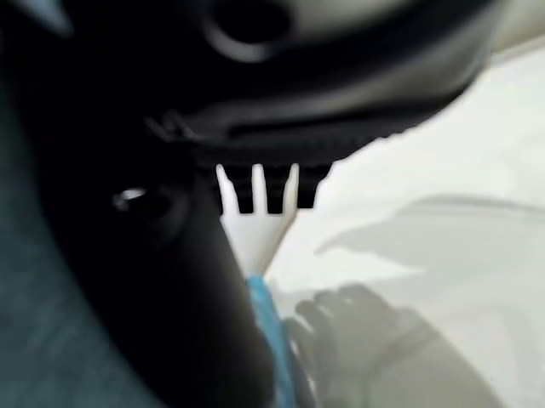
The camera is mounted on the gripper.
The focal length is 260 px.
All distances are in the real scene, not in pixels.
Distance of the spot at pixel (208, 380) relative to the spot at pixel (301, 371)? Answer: Roughly 0.144 meters.
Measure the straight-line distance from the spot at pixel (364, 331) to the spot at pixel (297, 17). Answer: Roughly 0.188 meters in a straight line.
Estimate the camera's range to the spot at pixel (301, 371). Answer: 0.188 meters from the camera.
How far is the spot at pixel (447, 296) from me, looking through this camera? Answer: Approximately 0.167 meters.
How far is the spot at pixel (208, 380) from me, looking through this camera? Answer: It's 0.069 meters away.
